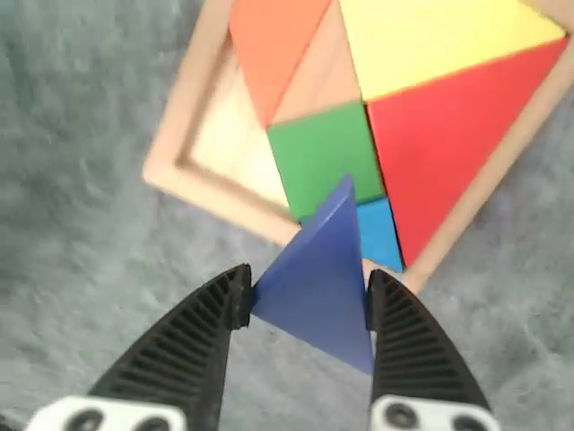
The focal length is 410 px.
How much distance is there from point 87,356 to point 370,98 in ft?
0.57

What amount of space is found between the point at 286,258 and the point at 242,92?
6.8 cm

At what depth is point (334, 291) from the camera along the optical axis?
0.12 metres

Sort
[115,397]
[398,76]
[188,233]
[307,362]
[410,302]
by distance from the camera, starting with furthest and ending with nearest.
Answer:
[307,362], [188,233], [398,76], [410,302], [115,397]

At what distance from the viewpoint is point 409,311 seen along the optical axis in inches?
4.19

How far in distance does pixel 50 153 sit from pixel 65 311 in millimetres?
74

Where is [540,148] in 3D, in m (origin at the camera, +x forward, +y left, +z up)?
(0.157, -0.099, 0.024)

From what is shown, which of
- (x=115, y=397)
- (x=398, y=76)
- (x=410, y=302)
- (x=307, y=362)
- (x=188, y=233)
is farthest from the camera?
(x=307, y=362)

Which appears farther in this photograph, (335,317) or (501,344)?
(501,344)

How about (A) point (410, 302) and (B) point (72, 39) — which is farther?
(B) point (72, 39)

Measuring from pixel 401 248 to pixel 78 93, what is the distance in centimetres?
13.8

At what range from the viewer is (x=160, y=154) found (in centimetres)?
15.2

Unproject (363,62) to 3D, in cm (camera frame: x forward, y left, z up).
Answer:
(13.8, -2.7, 5.0)

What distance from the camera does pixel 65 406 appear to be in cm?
7.2

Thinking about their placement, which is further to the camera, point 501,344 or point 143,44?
point 501,344

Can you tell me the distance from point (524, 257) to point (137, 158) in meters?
0.17

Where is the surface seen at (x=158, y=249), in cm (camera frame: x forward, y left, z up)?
(17.6, 5.3, -1.6)

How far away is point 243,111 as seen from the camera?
0.15 meters

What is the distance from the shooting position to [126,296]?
18.5cm

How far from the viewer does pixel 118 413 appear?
0.07 meters

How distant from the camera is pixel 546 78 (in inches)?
5.53

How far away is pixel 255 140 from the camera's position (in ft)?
0.52

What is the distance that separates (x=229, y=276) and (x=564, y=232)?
0.468ft
